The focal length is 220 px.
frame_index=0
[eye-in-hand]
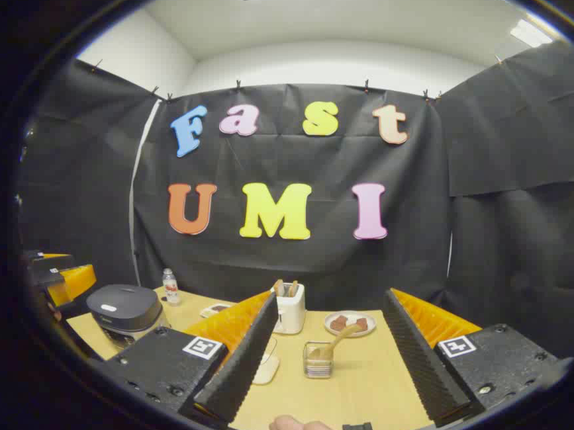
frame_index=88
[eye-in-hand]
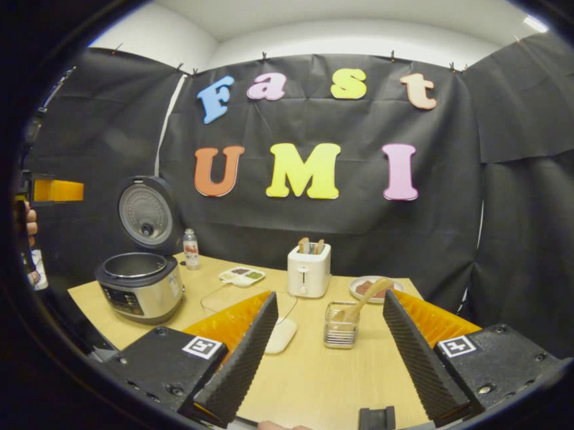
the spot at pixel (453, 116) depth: 79.0 cm.
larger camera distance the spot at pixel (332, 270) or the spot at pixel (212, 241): The spot at pixel (212, 241).
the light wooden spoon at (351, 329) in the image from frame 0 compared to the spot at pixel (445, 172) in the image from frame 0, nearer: The light wooden spoon at (351, 329) in the image from frame 0.
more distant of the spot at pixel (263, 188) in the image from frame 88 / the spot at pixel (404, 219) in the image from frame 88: The spot at pixel (263, 188) in the image from frame 88.
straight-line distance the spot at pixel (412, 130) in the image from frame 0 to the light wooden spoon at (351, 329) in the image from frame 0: 121.4 cm.
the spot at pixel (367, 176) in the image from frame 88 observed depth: 94.3 cm.
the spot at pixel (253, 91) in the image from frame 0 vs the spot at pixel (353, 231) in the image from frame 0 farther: The spot at pixel (253, 91) in the image from frame 0.
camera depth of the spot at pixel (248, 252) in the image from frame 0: 107.8 cm.
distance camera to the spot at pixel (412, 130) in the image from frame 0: 101.1 cm.
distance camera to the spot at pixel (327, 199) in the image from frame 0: 106.2 cm.
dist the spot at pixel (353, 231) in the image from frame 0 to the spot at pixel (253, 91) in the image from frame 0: 118.1 cm.
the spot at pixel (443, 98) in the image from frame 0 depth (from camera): 92.2 cm.
